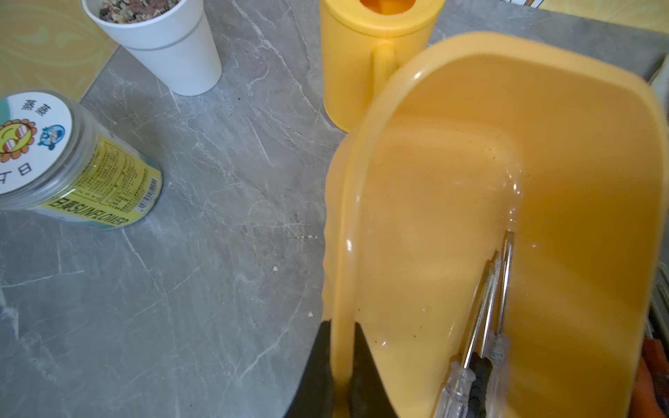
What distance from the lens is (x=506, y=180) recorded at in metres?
0.158

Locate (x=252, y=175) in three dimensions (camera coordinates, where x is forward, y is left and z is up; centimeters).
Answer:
(23.7, 8.4, 2.6)

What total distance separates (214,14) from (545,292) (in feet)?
1.439

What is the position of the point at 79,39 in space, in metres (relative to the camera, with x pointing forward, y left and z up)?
(0.293, 0.323, 0.193)

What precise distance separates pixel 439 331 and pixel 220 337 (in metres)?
0.171

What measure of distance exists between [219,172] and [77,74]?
0.727 feet

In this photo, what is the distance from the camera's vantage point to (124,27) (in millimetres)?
184

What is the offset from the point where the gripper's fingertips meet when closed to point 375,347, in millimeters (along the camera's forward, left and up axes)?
(52, -25, -35)

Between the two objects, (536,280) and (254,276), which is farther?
(254,276)

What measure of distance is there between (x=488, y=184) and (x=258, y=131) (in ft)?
0.716

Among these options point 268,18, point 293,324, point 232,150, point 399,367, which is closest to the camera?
point 399,367

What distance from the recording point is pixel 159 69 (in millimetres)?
226

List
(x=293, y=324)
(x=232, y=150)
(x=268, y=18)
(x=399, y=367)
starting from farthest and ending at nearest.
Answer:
(x=268, y=18)
(x=232, y=150)
(x=293, y=324)
(x=399, y=367)

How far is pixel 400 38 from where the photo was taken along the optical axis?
6.07 inches

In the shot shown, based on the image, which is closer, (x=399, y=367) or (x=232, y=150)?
(x=399, y=367)

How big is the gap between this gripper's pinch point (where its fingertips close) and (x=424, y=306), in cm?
8.5

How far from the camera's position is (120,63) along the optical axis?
277mm

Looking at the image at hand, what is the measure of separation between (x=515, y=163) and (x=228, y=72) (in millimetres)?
300

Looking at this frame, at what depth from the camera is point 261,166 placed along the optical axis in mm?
240

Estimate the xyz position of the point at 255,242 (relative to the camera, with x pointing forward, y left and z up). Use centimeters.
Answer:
(21.7, 7.4, -3.4)

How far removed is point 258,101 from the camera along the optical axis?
0.265 meters

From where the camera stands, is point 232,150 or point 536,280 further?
point 232,150

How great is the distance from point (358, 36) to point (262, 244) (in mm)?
174

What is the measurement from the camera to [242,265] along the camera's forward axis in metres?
0.210

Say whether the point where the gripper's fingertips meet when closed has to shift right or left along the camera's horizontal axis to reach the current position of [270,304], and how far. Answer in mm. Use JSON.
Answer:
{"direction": "left", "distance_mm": 56}

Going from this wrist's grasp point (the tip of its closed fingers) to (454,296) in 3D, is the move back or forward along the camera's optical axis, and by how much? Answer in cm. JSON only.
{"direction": "forward", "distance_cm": 6.4}

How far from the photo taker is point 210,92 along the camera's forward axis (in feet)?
0.876
